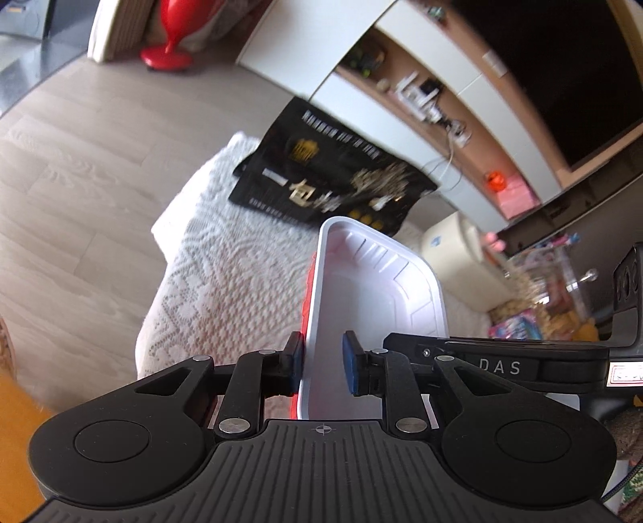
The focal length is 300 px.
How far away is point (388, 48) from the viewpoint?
1.353m

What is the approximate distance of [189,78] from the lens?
1015mm

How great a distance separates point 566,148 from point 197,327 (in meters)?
2.362

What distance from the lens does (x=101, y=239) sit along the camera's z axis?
1.941 feet

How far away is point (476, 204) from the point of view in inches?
74.29

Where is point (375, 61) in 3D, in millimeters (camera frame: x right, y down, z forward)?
(289, -1110, 1347)

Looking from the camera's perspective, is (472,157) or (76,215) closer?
(76,215)

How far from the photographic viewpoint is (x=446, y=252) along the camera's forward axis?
1.692 ft

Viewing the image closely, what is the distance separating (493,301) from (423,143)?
4.277ft

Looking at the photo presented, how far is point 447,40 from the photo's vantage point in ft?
3.454

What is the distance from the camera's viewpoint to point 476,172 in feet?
6.197

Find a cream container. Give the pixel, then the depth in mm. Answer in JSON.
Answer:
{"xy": [454, 250], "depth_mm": 503}

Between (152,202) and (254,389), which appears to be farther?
(152,202)

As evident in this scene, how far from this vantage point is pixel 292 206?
1.210 ft

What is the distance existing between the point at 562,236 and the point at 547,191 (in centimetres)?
76.5

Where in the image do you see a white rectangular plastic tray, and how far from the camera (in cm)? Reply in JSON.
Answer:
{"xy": [373, 290], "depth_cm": 23.5}

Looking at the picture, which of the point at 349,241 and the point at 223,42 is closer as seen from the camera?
the point at 349,241

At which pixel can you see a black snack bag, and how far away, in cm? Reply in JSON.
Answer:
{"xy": [330, 181], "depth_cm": 34.8}

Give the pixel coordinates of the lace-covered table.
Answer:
[233,281]

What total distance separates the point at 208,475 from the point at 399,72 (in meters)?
1.944

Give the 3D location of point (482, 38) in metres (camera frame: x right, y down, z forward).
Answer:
(0.866, -1.225, 1.102)
